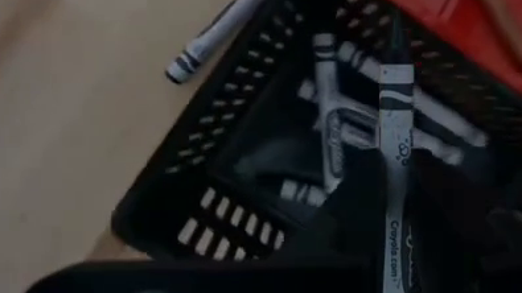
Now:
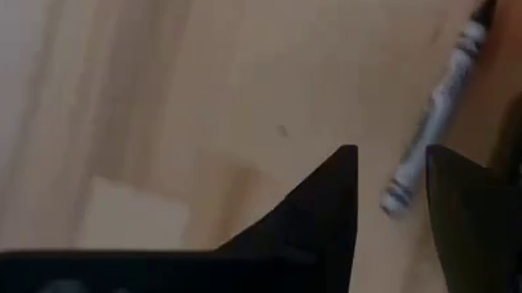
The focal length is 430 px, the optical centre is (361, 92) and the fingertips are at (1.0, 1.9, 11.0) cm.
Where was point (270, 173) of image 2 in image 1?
[75, 5]
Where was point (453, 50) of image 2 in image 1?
out of view
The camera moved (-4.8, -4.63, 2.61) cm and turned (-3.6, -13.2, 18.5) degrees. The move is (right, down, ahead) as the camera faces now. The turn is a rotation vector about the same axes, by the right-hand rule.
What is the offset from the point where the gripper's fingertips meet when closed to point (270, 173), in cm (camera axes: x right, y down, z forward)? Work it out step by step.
In image 1: (75, 5)
Lens distortion: small
Without the rotation = (75, 5) rotated by (3.6, 13.2, -18.5) degrees = (183, 59)
Shift in y = 59 - 173 = -114 px
Pixels from centre = 59 - 92 = -33 px
Depth = (focal length × move down - pixels from centre × move ahead) / shift = (430 × (-4.63) - (-33) × 2.61) / (-114) = (-1990.9 - (-86.13)) / (-114) = -1904.77 / (-114) = 16.7 cm
Right of the camera = (x - centre x) × depth / focal length = (270 - 361) × 16.7 / 430 = -3.5 cm
Down from the camera = (y - centre y) × depth / focal length = (173 - 92) × 16.7 / 430 = 3.1 cm
Offset = (right, down, depth) - fingertips = (-3.5, 3.1, 16.7) - (1.0, 1.9, 11.0) = (-4.5, 1.2, 5.7) cm
Between the fingers? no
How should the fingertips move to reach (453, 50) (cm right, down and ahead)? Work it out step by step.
In image 1: out of view, so can't triangulate
Estimated depth ≈ 16.1 cm
Right of the camera = (x - centre x) × depth / focal length = (453 - 361) × 16.1 / 430 = 3.4 cm
Down from the camera = (y - centre y) × depth / focal length = (50 - 92) × 16.1 / 430 = -1.6 cm
Offset = (right, down, depth) - fingertips = (3.4, -1.6, 16.1) - (1.0, 1.9, 11.0) = (2.4, -3.5, 5.1) cm
Between the fingers? no
